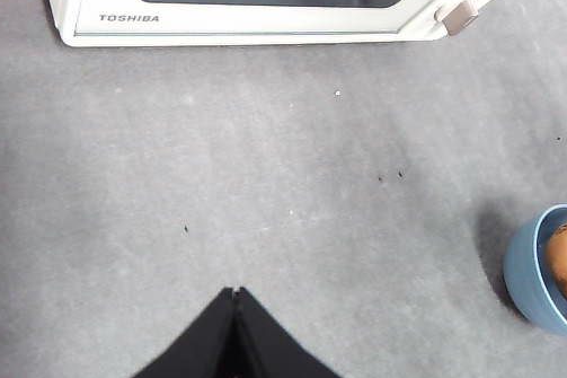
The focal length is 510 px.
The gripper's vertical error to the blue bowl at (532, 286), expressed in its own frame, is 0.144 m down.
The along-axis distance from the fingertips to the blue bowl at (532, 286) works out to 0.270 m.
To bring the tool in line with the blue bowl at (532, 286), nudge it right.
